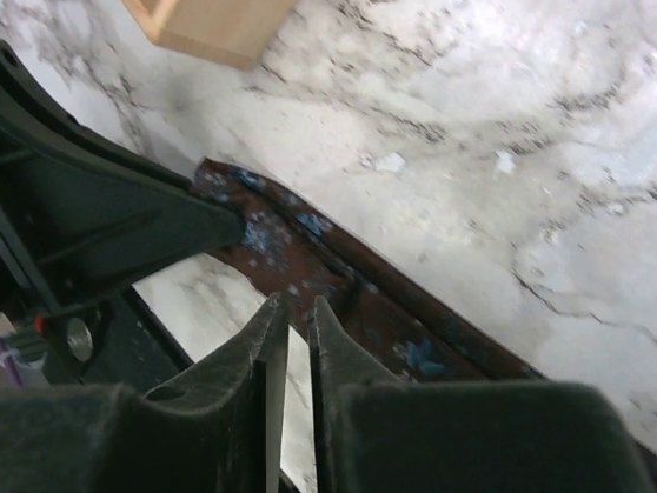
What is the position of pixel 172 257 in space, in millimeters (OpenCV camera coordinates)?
(-67, 4, 195)

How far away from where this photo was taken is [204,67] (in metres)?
0.23

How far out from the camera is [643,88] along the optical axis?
0.431ft

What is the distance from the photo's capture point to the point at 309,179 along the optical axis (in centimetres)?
19.8

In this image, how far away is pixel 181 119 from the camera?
0.24 metres

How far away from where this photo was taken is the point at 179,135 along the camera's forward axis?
0.790 feet

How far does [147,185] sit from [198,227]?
2.7 centimetres

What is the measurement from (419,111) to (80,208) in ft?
0.44

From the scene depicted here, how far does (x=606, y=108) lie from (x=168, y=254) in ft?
0.55

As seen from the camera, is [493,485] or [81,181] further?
[81,181]

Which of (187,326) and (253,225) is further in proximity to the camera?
(187,326)

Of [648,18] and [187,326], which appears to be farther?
[187,326]

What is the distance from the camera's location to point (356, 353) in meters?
0.10

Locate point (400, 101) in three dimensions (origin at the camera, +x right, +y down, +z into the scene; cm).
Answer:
(2.7, -5.4, 17.2)

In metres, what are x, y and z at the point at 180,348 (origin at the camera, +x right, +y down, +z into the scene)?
(-0.086, 0.059, 0.264)

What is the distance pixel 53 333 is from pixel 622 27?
0.37m

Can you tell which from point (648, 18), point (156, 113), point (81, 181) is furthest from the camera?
point (156, 113)

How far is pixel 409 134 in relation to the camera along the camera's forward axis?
171 mm

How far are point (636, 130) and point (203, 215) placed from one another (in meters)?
0.15

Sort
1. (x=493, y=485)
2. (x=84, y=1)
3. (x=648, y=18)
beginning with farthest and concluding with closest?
(x=84, y=1) → (x=648, y=18) → (x=493, y=485)

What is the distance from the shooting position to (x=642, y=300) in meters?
0.14

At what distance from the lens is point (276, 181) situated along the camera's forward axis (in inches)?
8.19

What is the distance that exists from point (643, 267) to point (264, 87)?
160 millimetres
